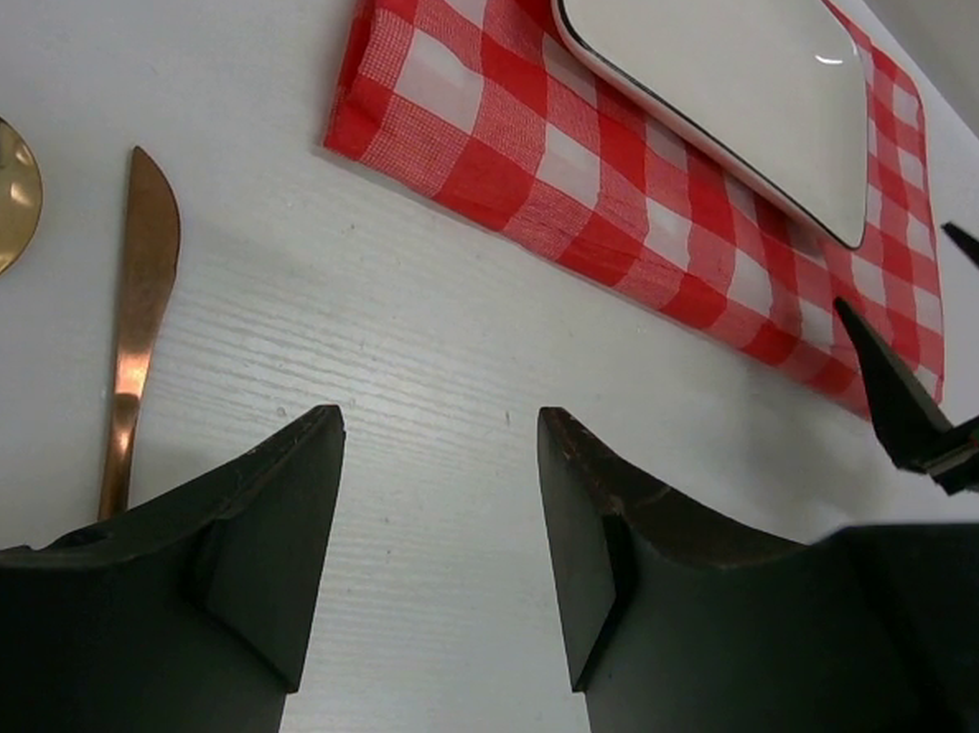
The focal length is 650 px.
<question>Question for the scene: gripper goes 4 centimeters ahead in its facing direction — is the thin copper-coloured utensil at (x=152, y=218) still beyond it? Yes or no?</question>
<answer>Yes</answer>
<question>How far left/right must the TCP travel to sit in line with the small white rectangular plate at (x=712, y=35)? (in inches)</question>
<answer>The TCP must translate sideways to align with the small white rectangular plate at (x=712, y=35), by 5.1 inches to the right.</answer>
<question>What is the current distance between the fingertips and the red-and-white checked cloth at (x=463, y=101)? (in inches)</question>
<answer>Distance from the claw tips to the red-and-white checked cloth at (x=463, y=101) is estimated at 5.2 inches.</answer>
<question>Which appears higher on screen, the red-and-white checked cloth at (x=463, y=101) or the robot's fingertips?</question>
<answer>The red-and-white checked cloth at (x=463, y=101) is higher in the camera image.</answer>
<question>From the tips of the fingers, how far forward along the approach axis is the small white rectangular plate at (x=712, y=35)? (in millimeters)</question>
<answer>The approach-axis offset between the TCP and the small white rectangular plate at (x=712, y=35) is 254 millimeters.</answer>
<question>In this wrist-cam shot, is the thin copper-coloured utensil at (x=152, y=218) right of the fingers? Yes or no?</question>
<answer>No</answer>
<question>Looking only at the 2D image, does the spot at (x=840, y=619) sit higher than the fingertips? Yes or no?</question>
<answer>No.</answer>
